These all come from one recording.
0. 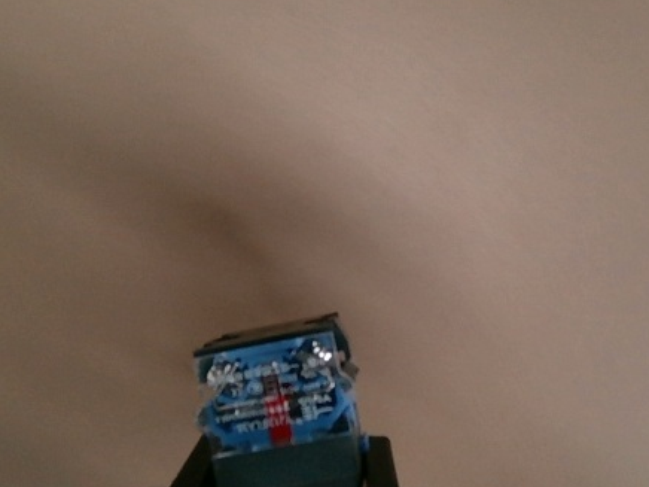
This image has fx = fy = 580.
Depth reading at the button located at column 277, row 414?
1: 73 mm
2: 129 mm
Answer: 2
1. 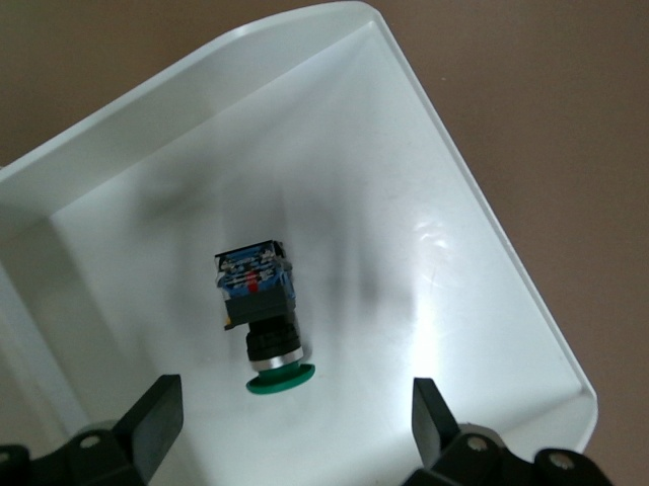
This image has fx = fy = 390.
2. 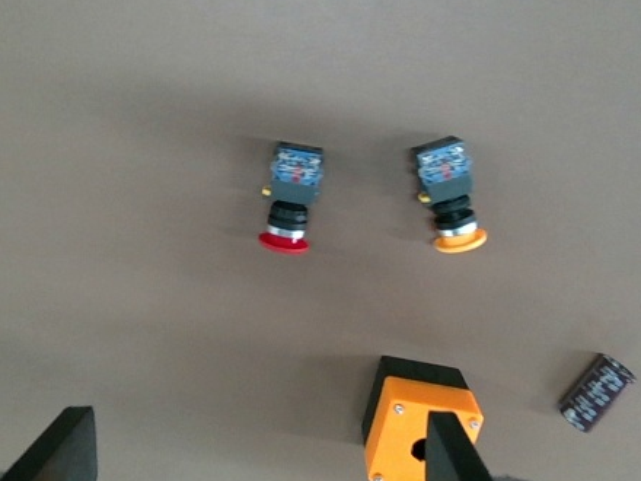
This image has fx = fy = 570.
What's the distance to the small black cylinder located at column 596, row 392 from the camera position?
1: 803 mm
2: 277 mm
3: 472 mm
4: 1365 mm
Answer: 3
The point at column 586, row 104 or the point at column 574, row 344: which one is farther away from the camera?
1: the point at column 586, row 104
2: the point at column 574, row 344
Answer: 2
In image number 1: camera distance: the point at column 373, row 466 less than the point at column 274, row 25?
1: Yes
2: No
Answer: 2
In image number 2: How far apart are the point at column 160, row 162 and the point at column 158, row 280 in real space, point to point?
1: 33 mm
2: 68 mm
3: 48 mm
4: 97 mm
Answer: 4
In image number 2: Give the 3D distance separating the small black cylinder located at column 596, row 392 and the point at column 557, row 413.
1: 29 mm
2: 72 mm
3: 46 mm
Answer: 3
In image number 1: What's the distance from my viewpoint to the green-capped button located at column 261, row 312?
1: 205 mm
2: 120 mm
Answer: 1
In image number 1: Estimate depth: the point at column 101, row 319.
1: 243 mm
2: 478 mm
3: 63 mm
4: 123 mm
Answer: 1
